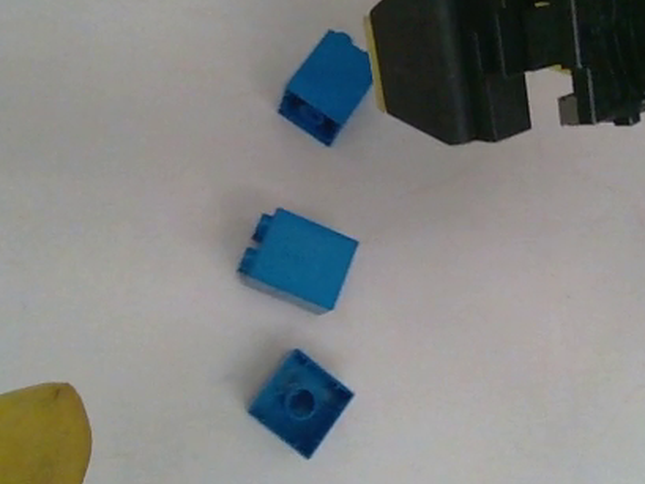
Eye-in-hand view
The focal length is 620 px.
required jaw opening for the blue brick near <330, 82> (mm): 31
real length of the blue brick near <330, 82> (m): 0.047
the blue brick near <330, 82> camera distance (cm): 28.4
